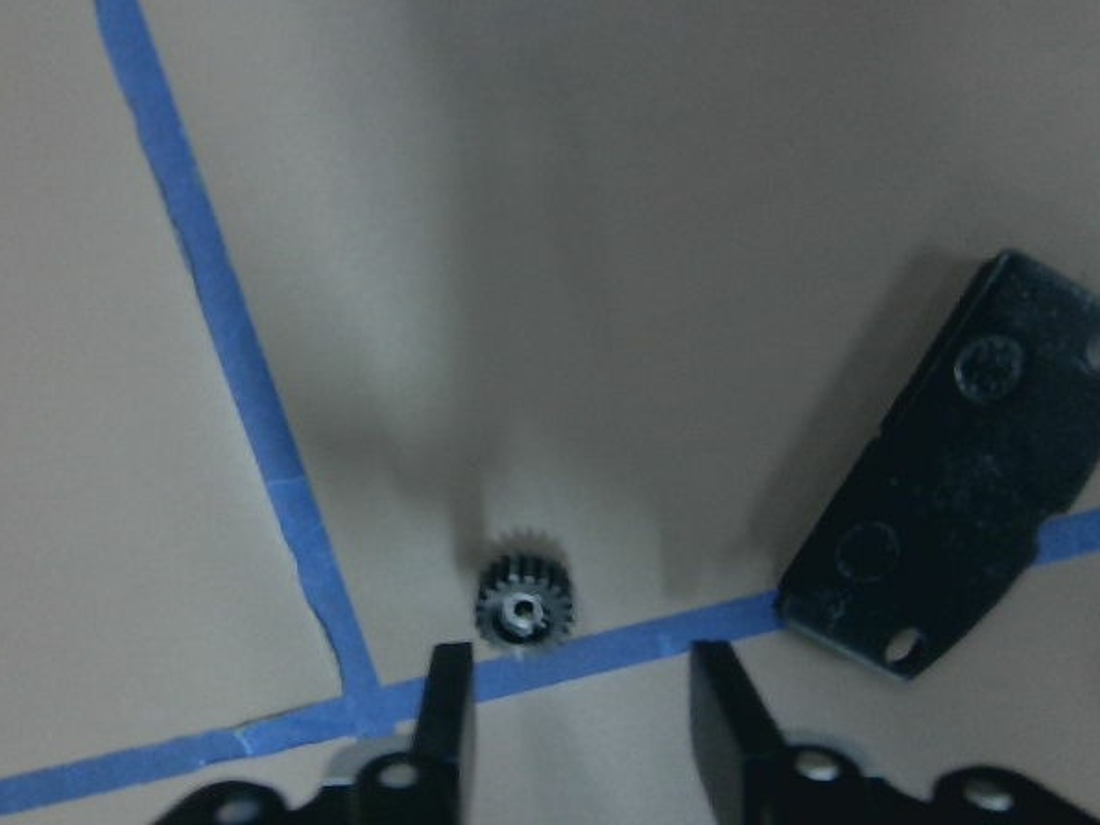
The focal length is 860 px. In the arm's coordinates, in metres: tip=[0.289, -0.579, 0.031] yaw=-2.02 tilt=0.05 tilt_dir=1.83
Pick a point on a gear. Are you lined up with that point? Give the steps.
Gear: at (523, 593)
Where the gripper would land: (576, 624)
Error right in the image ≈ -0.012 m
Error up in the image ≈ 0.009 m
Image right, in the arm's axes = (cos(yaw), sin(yaw)) = (cos(-2.02), sin(-2.02)) = (-0.434, -0.901)
Image up, in the arm's axes = (-sin(yaw), cos(yaw)) = (0.901, -0.434)
Move = error right × image right + error up × image up = -0.012 × (-0.434, -0.901) + 0.009 × (0.901, -0.434) = (0.013, 0.007) m
New position = tip + move = (0.289, -0.579) + (0.013, 0.007) = (0.302, -0.572) m
Distance to move = √(0.013² + 0.007²) = 0.015 m
Lined up (within 0.02 m)? 0.015 < 0.02, so yes
